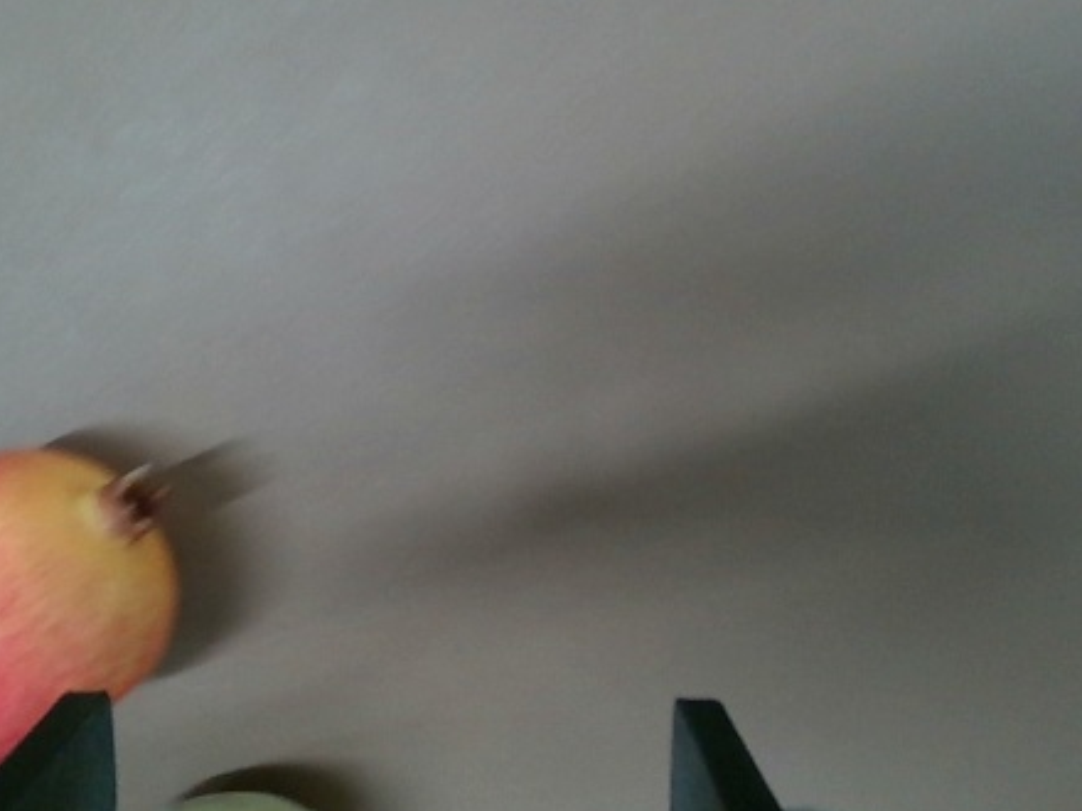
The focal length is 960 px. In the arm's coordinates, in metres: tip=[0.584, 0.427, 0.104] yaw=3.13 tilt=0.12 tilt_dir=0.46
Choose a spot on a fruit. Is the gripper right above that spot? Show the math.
Fruit: pixel (18, 586)
Going straight down, the gripper lands at: (461, 525)
Offset right in the picture: about -0.092 m
Offset up in the picture: about 0.006 m (measured in the arm's xy plane; from this camera angle, the point appears below the landing spot)
Picture right, in the arm's axes = (cos(yaw), sin(yaw)) = (cos(3.13), sin(3.13)) = (-1.000, 0.012)
Picture up, in the arm's axes = (-sin(yaw), cos(yaw)) = (-0.012, -1.000)
Move = offset right * picture right + offset up * picture up = -0.092 * (-1.000, 0.012) + 0.006 * (-0.012, -1.000) = (0.092, -0.007) m
Target = tip + move = (0.584, 0.427) + (0.092, -0.007) = (0.676, 0.420) m
Distance to move = sqrt(0.092^2 + (-0.007)^2) = 0.092 m
Lined up (within 0.02 m)? 0.092 >= 0.02, so no
